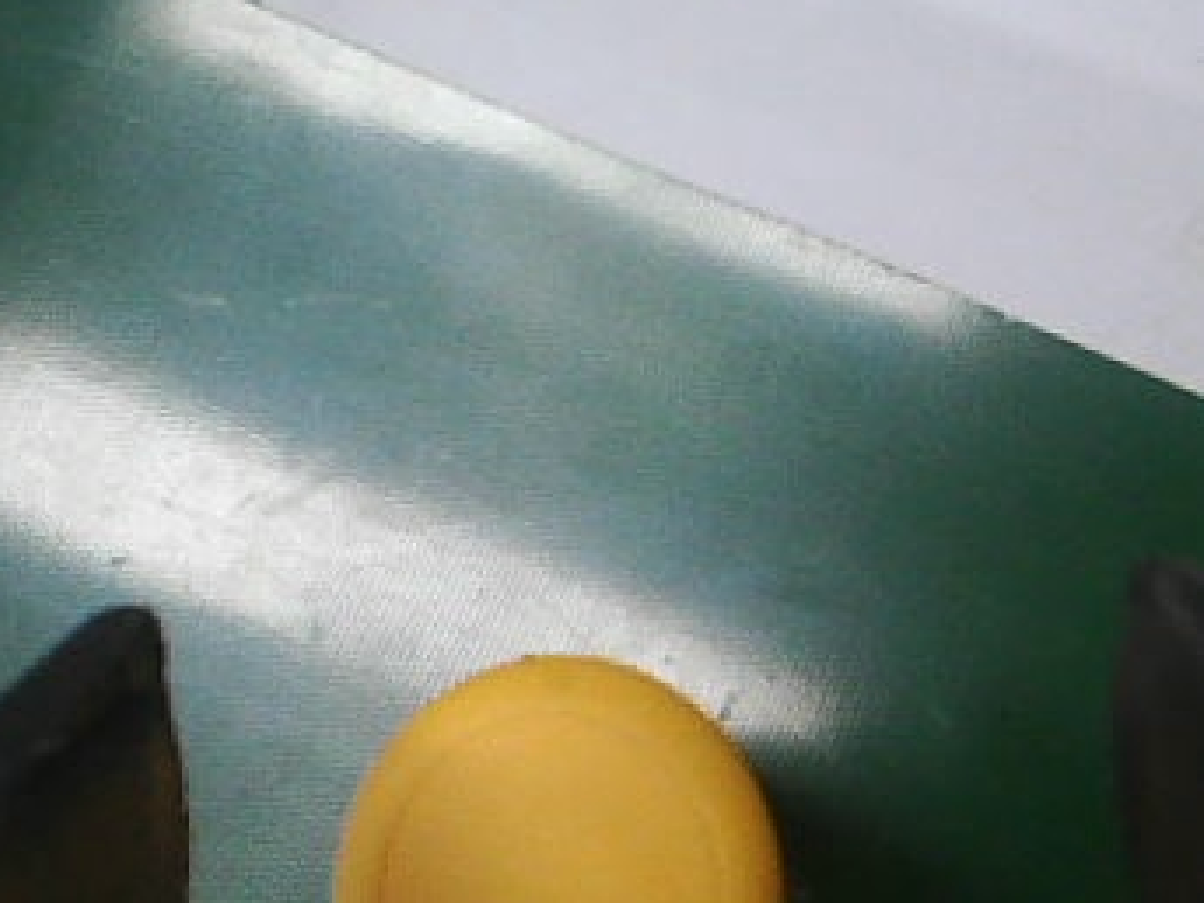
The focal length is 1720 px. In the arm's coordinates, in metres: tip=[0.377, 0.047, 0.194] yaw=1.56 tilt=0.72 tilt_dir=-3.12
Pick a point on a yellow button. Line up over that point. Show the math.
Yellow button: pixel (554, 883)
Spot straight below the gripper: (677, 752)
Offset right in the picture ≈ -0.009 m
Offset up in the picture ≈ -0.009 m
Picture right, in the arm's axes = (cos(yaw), sin(yaw)) = (cos(1.56), sin(1.56)) = (0.011, 1.000)
Picture up, in the arm's axes = (-sin(yaw), cos(yaw)) = (-1.000, 0.011)
Move = offset right × picture right + offset up × picture up = -0.009 × (0.011, 1.000) + (-0.009) × (-1.000, 0.011) = (0.009, -0.009) m
New position = tip + move = (0.377, 0.047) + (0.009, -0.009) = (0.386, 0.038) m
Distance to move = √(0.009² + (-0.009)²) = 0.013 m
Lined up before the move (within 0.02 m)? 0.013 < 0.02, so yes
